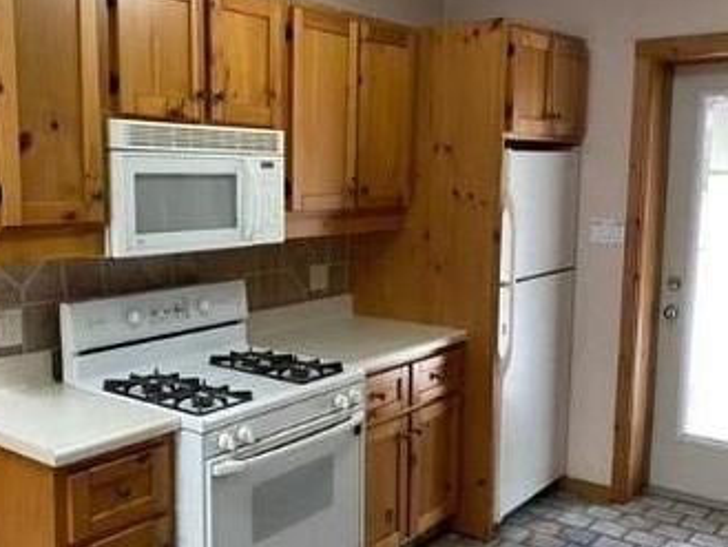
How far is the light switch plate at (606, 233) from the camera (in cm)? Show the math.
Opposite edges: (589, 233), (624, 233)
Actual size ≈ 16.6 cm
Apparent size = 624 − 589 = 35 px
Focal length ≈ 830 px
Distance from the camera = focal length × actual size ÷ apparent size = 830 × 16.6 ÷ 35 = 393.7 cm
